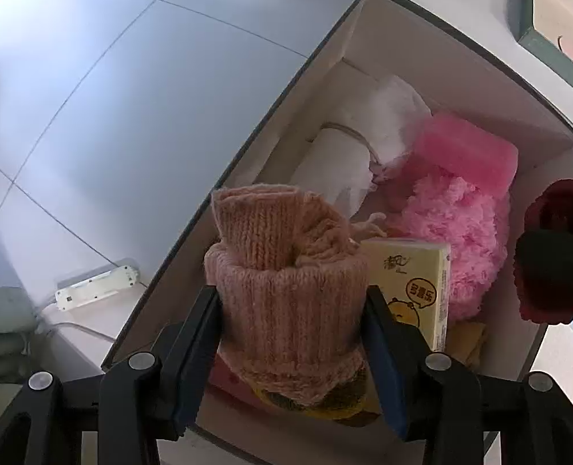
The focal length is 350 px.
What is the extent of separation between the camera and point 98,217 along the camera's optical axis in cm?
78.9

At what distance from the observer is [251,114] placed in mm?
865

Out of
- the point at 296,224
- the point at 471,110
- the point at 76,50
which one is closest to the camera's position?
the point at 296,224

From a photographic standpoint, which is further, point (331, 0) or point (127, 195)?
point (331, 0)

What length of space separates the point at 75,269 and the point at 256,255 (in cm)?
84.5

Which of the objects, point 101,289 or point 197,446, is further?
point 101,289

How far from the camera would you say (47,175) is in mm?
793

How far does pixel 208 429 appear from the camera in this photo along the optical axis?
143 mm

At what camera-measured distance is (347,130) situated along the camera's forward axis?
222mm

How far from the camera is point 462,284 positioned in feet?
0.632

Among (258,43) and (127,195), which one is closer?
(127,195)

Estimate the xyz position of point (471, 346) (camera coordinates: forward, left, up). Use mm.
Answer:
(189, -113, -72)

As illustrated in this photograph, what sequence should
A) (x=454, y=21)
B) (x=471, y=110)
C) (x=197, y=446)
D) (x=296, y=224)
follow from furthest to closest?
(x=454, y=21)
(x=471, y=110)
(x=197, y=446)
(x=296, y=224)

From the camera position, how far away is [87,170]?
80.6 cm

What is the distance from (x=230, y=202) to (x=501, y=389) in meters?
0.089

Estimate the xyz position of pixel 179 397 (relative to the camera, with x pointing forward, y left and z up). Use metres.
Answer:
(0.070, 0.024, -0.037)

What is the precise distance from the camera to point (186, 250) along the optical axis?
16.2cm

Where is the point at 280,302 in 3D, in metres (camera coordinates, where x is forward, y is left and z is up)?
(0.094, 0.002, -0.019)

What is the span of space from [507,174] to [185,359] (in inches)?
8.26

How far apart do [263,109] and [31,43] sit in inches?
35.13

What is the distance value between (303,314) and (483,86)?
223 mm

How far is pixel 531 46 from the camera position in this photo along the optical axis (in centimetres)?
30.9

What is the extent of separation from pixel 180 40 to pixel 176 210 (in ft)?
1.696
